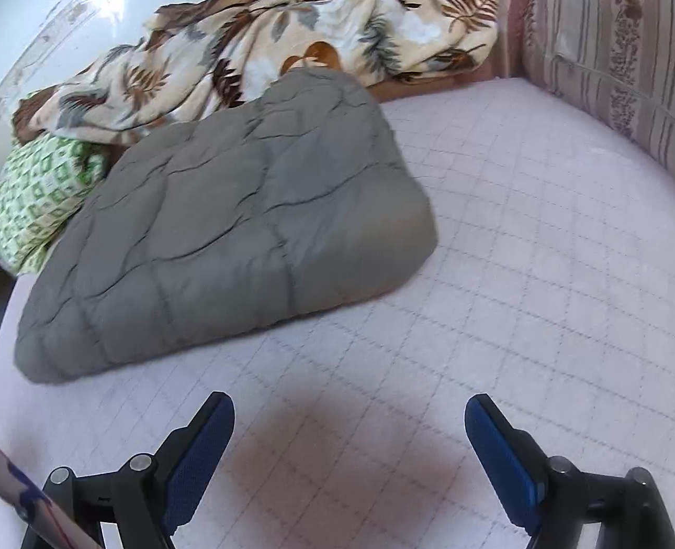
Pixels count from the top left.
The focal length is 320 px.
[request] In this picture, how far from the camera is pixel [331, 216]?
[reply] Roughly 0.200 m
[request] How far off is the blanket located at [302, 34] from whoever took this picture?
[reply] Roughly 0.424 m
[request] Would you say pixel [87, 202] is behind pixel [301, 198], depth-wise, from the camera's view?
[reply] Yes
